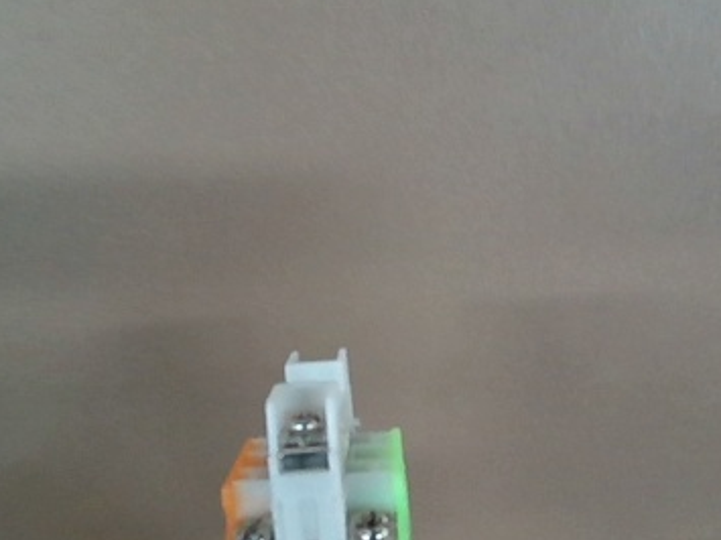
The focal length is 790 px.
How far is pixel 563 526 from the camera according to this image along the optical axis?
238mm

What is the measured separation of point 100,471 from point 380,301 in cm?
10.0

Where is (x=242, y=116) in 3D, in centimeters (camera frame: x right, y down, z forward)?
(-3.1, -4.0, 21.1)

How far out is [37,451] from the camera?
235 millimetres

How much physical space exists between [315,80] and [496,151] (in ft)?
0.168

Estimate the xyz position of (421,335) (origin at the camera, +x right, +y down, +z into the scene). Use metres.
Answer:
(0.018, 0.019, 0.224)

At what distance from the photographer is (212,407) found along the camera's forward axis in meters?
0.230

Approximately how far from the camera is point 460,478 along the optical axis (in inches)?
9.22

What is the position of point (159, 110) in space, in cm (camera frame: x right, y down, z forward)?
(-5.2, -4.1, 21.1)

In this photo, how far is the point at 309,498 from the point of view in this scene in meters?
0.122

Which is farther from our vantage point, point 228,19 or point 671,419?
point 671,419

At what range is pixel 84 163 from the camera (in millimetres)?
215

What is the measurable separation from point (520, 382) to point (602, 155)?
68 mm

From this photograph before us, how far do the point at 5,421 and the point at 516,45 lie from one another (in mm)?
180

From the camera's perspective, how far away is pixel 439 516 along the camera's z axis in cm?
23.7

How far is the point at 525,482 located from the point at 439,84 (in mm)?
119

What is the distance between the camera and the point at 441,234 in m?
0.217

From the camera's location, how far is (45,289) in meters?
0.223

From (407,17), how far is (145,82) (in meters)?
0.070

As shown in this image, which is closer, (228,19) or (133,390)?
(228,19)

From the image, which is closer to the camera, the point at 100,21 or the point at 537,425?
the point at 100,21
